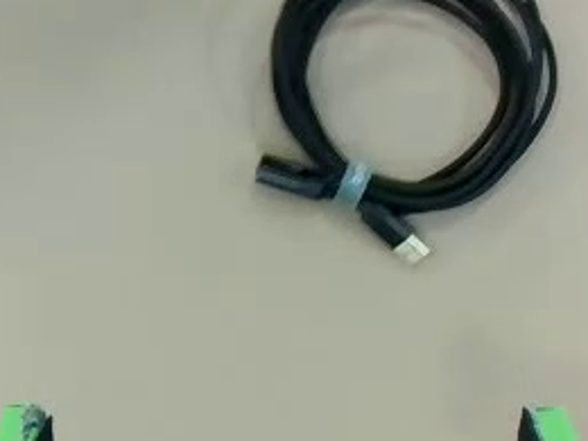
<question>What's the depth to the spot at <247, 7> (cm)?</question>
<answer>About 39.3 centimeters.</answer>
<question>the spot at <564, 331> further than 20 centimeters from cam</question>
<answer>yep</answer>
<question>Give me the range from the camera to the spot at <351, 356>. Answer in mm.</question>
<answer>Looks like 375 millimeters.</answer>
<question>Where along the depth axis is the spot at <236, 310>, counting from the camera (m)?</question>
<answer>It's about 0.375 meters away.</answer>
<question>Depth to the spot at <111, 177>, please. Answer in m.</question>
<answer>0.379 meters or so.</answer>
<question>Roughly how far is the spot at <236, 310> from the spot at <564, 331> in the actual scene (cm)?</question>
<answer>Estimated: 15.9 centimeters.</answer>
